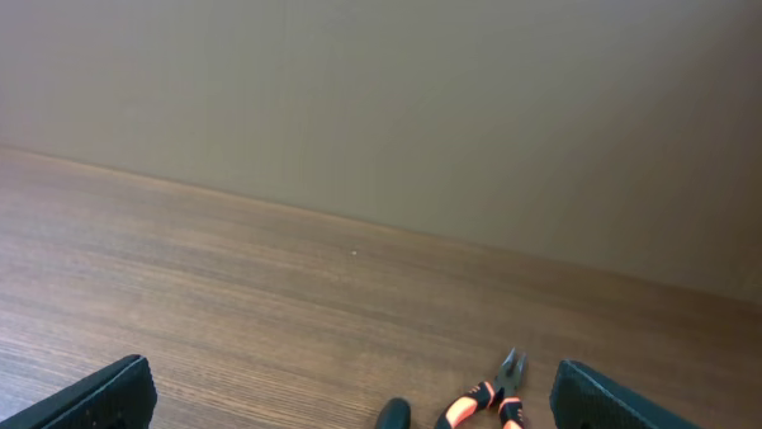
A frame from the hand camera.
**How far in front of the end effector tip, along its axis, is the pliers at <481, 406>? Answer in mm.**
169mm forward.

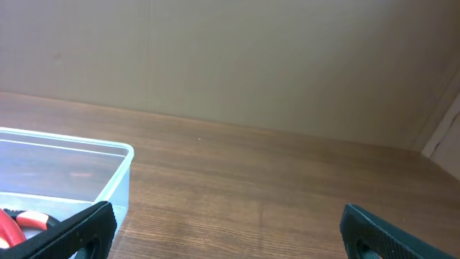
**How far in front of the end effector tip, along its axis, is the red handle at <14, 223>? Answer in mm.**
113mm forward.

